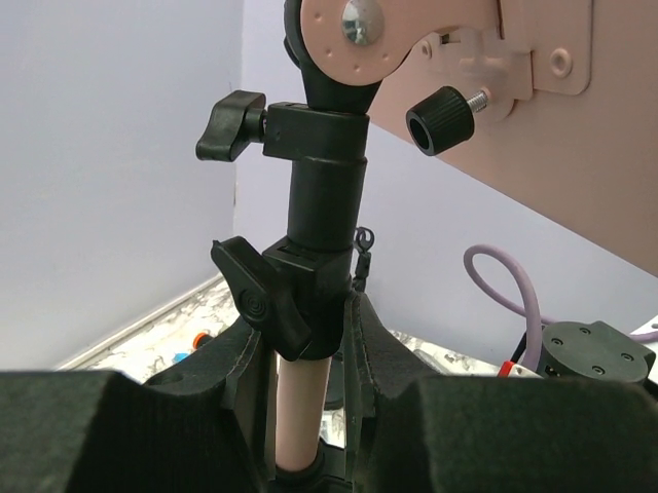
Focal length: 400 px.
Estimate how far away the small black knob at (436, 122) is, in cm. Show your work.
Real size ≈ 2.0 cm
Endpoints: (411, 135), (470, 106)
Size in pixels = √((470 − 411)² + (135 − 106)²) = 66 px
Depth = focal length × real size / size in pixels = 400 × 2.0 / 66 = 12.1 cm
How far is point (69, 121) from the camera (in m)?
0.54
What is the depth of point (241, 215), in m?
0.95
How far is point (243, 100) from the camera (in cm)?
11.7
